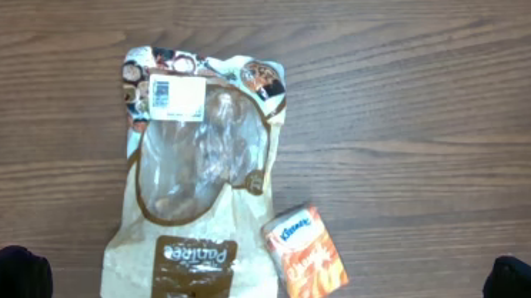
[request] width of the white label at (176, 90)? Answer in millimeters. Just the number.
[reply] 47
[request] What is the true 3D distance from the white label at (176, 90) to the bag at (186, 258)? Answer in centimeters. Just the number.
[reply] 14.5
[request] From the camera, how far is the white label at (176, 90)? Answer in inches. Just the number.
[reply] 16.1
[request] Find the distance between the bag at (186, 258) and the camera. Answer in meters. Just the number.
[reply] 0.393
